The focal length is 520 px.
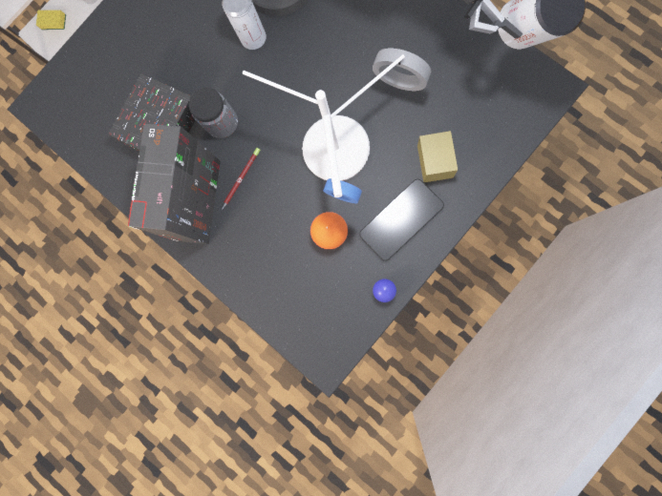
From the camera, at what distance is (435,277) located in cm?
172.7

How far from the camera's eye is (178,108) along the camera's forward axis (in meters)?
0.986

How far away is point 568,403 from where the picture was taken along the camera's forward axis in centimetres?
76.5

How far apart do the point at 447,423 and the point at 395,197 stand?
59.6cm

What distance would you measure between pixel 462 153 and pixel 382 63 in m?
0.239

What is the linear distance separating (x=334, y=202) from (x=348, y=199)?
0.568ft

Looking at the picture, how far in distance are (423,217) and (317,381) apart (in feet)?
1.195

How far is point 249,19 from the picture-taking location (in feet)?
3.101

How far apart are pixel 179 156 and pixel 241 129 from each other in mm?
232

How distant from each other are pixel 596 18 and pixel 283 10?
1.290 meters

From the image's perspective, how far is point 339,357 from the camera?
96.9cm

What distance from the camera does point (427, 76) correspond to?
881 mm

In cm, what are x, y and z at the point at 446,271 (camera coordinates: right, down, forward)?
(38.5, 7.8, 172.6)

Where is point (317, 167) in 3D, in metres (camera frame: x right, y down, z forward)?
(-0.026, -0.156, 0.996)

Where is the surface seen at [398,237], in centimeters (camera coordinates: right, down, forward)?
(12.8, -1.9, 97.3)

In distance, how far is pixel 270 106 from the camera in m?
1.033

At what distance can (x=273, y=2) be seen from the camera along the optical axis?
1018mm

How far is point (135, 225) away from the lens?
2.671 ft
